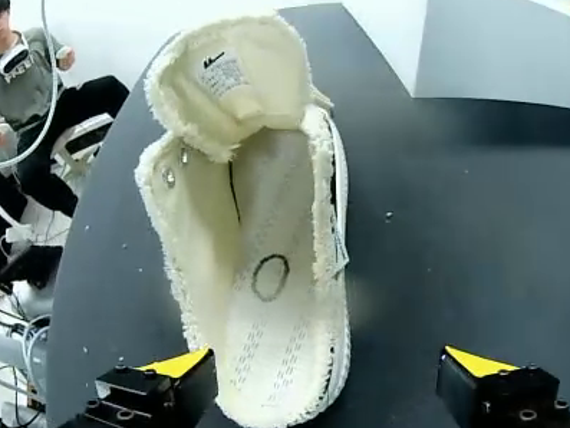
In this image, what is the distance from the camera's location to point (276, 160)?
0.810 feet

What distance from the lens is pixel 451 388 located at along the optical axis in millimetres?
80

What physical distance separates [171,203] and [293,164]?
120 millimetres

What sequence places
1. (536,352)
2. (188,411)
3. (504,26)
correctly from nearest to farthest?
1. (188,411)
2. (536,352)
3. (504,26)

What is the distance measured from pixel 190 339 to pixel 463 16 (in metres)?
0.328

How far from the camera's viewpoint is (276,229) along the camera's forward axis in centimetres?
20.9

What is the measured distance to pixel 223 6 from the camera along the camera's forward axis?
1189 millimetres

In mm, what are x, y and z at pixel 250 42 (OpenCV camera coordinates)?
(-21, -91, 143)

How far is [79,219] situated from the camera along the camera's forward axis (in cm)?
27.5

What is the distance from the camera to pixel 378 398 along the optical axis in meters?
0.145

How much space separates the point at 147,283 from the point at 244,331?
97 millimetres

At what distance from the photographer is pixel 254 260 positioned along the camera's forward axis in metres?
0.197

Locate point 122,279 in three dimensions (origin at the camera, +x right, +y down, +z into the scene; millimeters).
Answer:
(-136, 49, 222)

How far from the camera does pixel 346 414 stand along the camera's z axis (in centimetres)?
14.3

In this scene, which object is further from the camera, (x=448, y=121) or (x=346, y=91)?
(x=346, y=91)

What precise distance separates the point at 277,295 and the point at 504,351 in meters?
0.153

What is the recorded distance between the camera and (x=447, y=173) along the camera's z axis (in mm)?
227

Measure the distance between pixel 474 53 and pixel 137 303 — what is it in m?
0.382

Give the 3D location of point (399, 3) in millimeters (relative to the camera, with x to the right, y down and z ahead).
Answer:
(112, -236, 256)

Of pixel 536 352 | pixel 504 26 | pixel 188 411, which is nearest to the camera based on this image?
pixel 188 411

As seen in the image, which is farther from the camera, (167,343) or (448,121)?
(448,121)

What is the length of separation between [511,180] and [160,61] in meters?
0.280

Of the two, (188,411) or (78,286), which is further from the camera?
(78,286)
